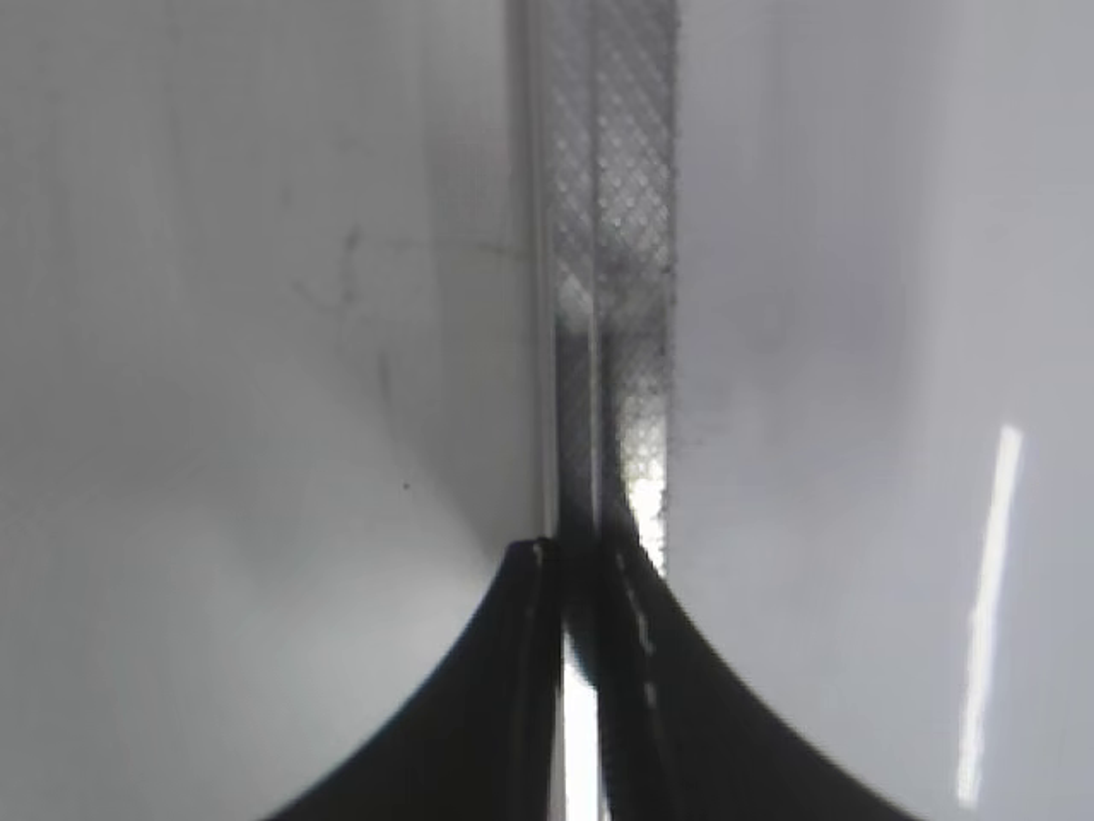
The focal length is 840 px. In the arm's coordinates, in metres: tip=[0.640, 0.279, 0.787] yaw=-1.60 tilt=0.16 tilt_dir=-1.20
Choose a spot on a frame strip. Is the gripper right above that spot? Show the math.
Frame strip: at (607, 257)
Going straight down, the gripper lands at: (558, 587)
Offset right in the picture ~ 0.006 m
Offset up in the picture ~ 0.049 m
Picture right, in the arm's axes = (cos(yaw), sin(yaw)) = (cos(-1.60), sin(-1.60)) = (-0.029, -1.000)
Picture up, in the arm's axes = (-sin(yaw), cos(yaw)) = (1.000, -0.029)
Move = offset right * picture right + offset up * picture up = 0.006 * (-0.029, -1.000) + 0.049 * (1.000, -0.029) = (0.049, -0.007) m
Goal = tip + move = (0.640, 0.279) + (0.049, -0.007) = (0.689, 0.272) m
Length of the move = sqrt(0.049**2 + (-0.007)**2) = 0.049 m
Lined up (within 0.02 m)? 0.049 >= 0.02, so no
